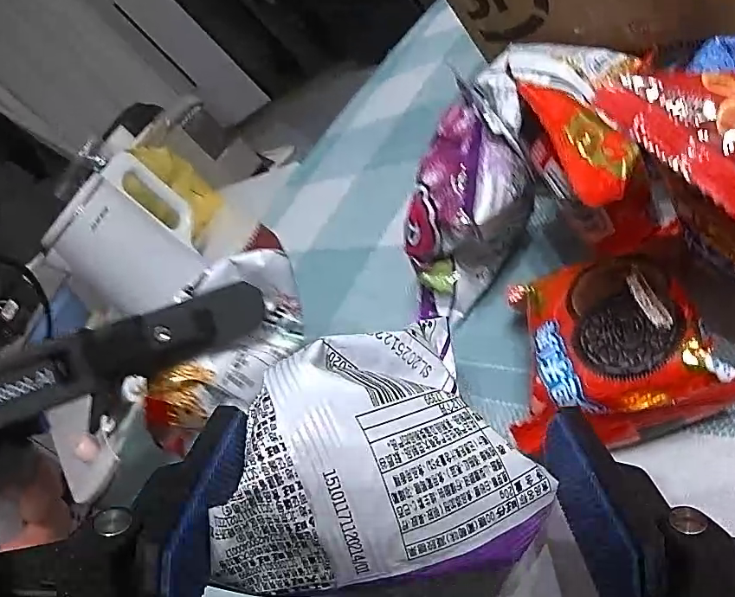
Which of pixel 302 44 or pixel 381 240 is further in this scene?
pixel 302 44

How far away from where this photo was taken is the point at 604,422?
0.13 meters

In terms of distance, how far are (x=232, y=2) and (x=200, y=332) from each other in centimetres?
311.9

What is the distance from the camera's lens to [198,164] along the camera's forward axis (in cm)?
144.4

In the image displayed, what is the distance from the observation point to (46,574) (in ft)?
0.21

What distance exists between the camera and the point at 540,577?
13.7 cm

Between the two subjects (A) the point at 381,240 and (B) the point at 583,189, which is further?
(A) the point at 381,240

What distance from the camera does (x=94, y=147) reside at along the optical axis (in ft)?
4.85

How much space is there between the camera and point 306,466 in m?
0.11

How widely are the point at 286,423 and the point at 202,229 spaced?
37.78 inches

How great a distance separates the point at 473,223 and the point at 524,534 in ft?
0.38

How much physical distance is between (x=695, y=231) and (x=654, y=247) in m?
0.02

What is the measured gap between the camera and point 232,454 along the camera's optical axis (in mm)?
104

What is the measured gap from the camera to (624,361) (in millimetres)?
127

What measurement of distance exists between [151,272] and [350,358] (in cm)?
71.7

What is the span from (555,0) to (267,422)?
242 mm

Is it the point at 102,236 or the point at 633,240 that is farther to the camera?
the point at 102,236

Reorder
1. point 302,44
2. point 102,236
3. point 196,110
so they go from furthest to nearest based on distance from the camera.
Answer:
point 302,44 → point 196,110 → point 102,236

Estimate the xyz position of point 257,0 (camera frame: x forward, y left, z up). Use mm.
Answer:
(2577, 632, 1644)

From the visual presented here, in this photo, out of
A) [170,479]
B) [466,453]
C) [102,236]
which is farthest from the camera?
[102,236]

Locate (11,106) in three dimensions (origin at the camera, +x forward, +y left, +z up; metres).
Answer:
(2.766, 2.370, 1.234)

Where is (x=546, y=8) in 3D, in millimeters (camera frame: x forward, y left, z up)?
(236, -92, 151)

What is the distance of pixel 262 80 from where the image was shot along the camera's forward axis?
317.7cm
